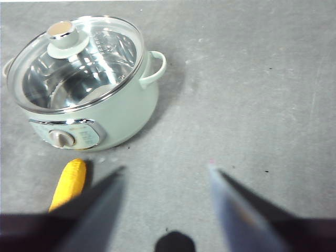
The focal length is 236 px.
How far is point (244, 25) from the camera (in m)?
0.608
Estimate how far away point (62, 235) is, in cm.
6.7
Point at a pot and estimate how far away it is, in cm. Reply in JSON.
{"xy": [86, 84], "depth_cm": 49.2}
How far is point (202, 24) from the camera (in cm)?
63.5
